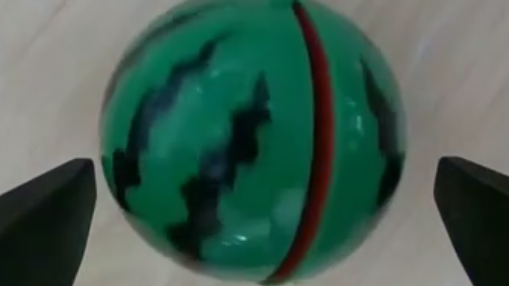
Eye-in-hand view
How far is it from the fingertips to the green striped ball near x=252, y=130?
about 26 millimeters
